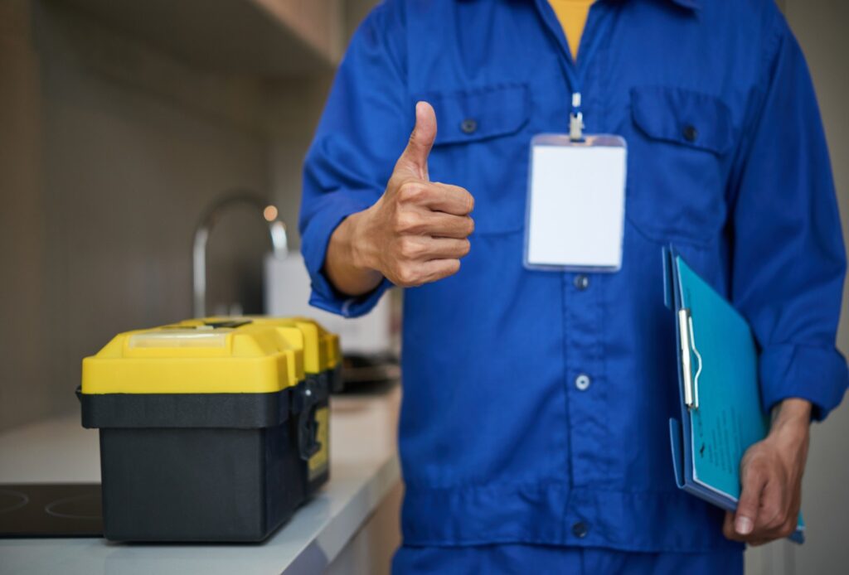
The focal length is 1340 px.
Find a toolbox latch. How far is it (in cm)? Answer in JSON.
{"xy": [308, 416], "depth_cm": 142.5}
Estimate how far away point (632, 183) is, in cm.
148.7
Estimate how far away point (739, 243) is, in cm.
156.0
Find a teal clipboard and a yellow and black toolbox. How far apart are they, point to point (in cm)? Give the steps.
Teal clipboard: at (711, 389), depth ≈ 138.0 cm
Yellow and black toolbox: at (210, 427), depth ≈ 128.1 cm
Gap in the image plane ≈ 50.3 cm
Depth gap = 138.0 − 128.1 = 9.9 cm
Straight-line distance = √(gap in the image plane² + depth gap²) = √(50.3² + 9.9²) = 51.3 cm
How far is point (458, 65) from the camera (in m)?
1.518
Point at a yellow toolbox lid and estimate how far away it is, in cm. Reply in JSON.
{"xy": [211, 358], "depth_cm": 128.3}
